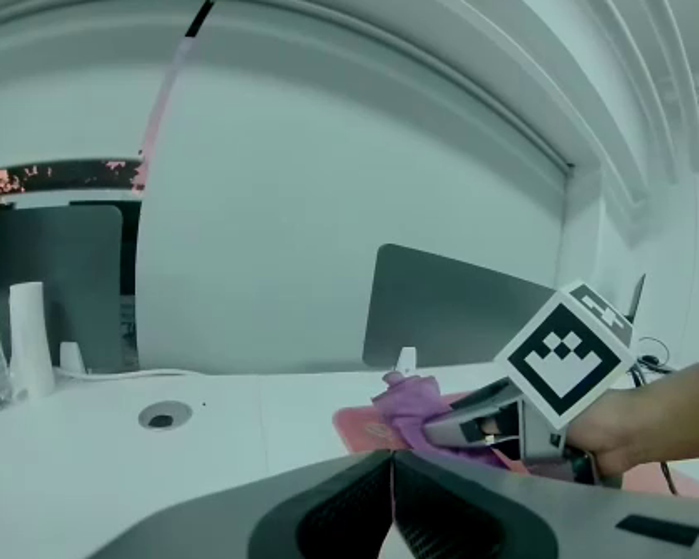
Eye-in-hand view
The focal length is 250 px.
- If you stretched a string from pixel x=412, y=149 straight to pixel x=469, y=289, how long would it be? A rough figure will do. Use a full sentence.
- From pixel x=412, y=149 to pixel x=469, y=289 it is 500 mm.
- For this image, determine the depth of pixel x=306, y=176. A rough figure will do. Use a full sentence.
- Pixel x=306, y=176 has a depth from the camera of 660 mm.
- Which is closer: pixel x=216, y=364, pixel x=579, y=269? Use a full sentence.
- Between pixel x=579, y=269 and pixel x=216, y=364, the nearer to the camera turns out to be pixel x=216, y=364.
- What's the camera depth reading for pixel x=422, y=257? A rough figure will do. Use a full sentence.
- In camera coordinates, pixel x=422, y=257 has a depth of 474 mm.
- Pixel x=299, y=501 and pixel x=469, y=289: which of them is farther from the lens? Use a full sentence.
- Looking at pixel x=299, y=501 and pixel x=469, y=289, the one further back is pixel x=469, y=289.
- Give an estimate of the distance between pixel x=306, y=176 and pixel x=422, y=257. A rough figure will do. Use a full sentence.
- Between pixel x=306, y=176 and pixel x=422, y=257, the distance is 388 mm.
